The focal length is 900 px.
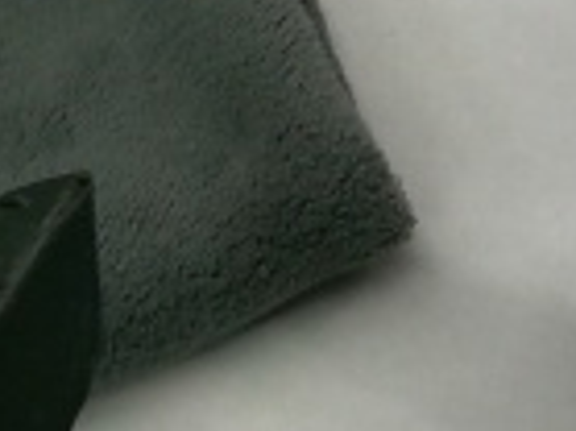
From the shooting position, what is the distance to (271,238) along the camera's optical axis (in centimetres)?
13.9

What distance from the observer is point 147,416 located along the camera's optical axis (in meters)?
0.14

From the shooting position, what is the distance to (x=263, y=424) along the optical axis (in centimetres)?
13.8

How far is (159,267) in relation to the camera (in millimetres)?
142

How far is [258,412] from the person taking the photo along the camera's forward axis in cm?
13.9

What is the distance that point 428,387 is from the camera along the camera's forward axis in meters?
0.13

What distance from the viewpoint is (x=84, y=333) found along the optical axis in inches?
3.70

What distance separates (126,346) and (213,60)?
0.05 metres

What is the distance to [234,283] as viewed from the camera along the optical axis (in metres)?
0.14

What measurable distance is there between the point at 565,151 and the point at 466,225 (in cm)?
2.0

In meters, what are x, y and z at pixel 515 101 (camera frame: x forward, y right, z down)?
(0.152, 0.039, -0.019)

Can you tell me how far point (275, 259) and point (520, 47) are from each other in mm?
59

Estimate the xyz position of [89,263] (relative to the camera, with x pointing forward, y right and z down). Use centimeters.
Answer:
(9.6, -2.1, 0.5)

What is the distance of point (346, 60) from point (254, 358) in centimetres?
6.0

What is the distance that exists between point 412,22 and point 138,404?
0.09m

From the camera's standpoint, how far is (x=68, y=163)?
16.5 centimetres

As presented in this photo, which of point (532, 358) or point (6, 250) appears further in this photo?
point (532, 358)

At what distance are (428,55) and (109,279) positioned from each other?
69 mm

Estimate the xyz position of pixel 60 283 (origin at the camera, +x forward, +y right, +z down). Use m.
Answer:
(0.086, -0.022, 0.006)
